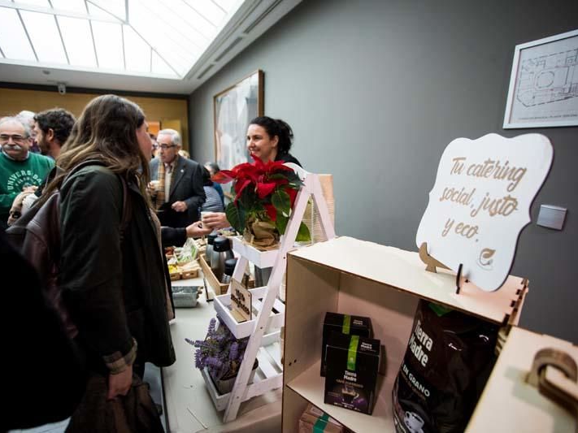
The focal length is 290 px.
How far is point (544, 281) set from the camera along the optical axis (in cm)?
123

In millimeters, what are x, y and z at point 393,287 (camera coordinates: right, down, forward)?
(223, 151, 618)

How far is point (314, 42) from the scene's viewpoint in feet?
8.07

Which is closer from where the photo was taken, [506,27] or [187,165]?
[506,27]

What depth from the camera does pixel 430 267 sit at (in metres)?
0.70

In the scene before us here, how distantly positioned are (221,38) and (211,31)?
6.7 inches

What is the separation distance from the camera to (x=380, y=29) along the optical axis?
6.07 feet

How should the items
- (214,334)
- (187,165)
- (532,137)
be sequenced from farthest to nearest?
(187,165) → (214,334) → (532,137)

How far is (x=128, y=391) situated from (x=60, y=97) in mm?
6978

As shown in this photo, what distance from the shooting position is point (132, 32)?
4150mm

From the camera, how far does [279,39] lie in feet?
9.70

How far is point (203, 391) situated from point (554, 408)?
105 centimetres

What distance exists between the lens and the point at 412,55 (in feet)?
5.49

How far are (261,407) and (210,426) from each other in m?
0.19

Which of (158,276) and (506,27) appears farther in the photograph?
(506,27)

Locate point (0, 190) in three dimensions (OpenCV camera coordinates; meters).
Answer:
(-1.99, -0.18, 1.92)

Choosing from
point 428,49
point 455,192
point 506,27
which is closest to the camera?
point 455,192

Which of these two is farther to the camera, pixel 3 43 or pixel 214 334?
pixel 3 43

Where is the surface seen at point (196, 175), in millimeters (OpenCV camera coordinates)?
(-851, -380, 2600)

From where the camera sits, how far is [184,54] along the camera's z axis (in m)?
4.48

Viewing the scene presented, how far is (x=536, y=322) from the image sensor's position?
129cm

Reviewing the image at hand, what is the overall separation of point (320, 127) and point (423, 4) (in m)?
1.08

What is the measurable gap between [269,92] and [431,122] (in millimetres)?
2100
